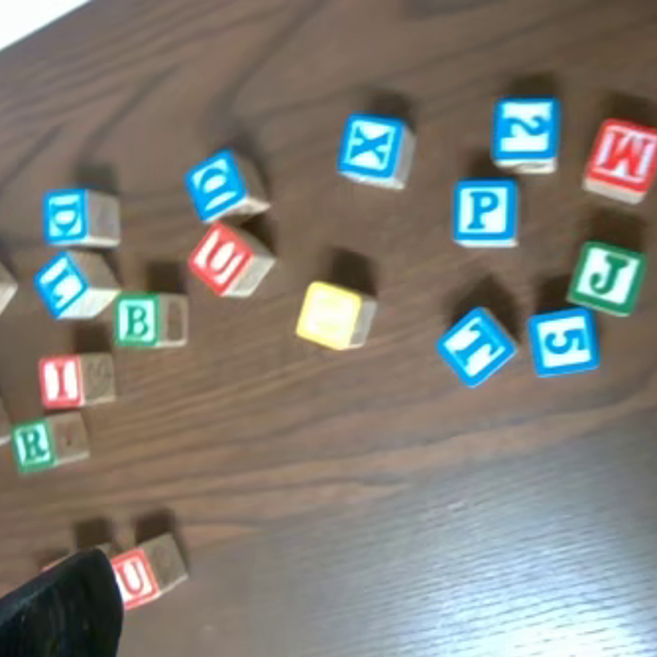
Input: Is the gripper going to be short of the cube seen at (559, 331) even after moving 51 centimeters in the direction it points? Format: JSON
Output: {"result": false}
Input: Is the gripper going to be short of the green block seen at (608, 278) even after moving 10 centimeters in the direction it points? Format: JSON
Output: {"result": true}
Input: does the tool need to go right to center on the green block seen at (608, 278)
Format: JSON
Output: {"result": true}
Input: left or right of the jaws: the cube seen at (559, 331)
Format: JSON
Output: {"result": "right"}
